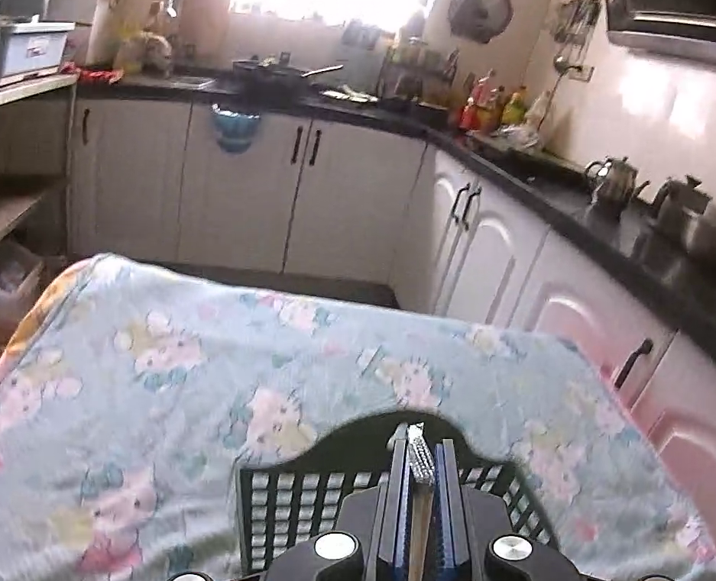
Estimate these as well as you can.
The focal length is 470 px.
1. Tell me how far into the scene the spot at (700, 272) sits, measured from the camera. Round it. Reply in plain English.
That's 0.7 meters.
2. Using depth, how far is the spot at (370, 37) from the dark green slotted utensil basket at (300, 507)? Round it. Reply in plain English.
approx 2.1 meters
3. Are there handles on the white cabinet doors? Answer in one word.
Yes
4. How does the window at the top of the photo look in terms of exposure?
Overexposed, bright white
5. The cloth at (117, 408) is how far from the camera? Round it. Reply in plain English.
It's about 0.4 meters away.
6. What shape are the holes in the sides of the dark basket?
Roughly square
